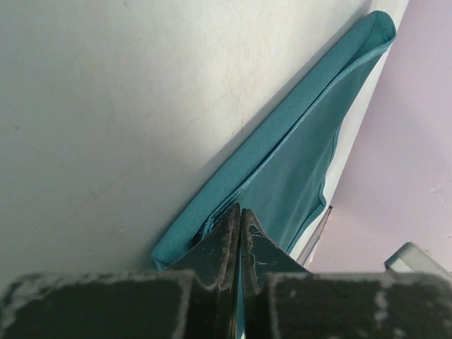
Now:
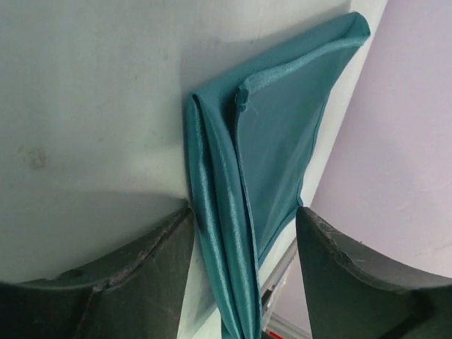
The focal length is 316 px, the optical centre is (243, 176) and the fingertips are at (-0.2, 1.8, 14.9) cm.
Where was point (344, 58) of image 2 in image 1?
[364, 72]
